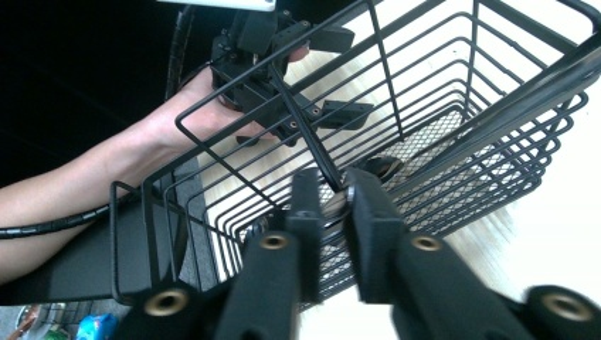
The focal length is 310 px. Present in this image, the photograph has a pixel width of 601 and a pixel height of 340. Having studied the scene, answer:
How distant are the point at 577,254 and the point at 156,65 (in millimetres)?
1265

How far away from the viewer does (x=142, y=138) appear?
0.27 m

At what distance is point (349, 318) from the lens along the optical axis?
0.22 meters

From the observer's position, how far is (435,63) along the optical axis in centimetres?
29.5

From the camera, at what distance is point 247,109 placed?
0.25 m

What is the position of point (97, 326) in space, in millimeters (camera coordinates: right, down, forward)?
(-728, 563, 1095)

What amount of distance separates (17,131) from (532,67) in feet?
4.35

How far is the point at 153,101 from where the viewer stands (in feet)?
4.14

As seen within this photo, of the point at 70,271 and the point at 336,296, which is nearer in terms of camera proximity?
the point at 336,296

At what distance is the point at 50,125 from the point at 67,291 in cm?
107.4

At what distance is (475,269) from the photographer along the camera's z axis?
0.680 feet

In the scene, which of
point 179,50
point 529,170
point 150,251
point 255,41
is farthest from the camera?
point 179,50

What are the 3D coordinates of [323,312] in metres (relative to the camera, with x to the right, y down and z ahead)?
(0.018, 0.108, 0.233)

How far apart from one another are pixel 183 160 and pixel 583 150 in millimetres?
266

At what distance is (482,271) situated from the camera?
0.673 ft

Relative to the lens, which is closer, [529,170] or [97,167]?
[529,170]

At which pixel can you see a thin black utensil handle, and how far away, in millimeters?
(305, 128), 147 millimeters

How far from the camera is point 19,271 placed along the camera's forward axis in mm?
303

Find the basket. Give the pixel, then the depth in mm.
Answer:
[454,106], 230 mm
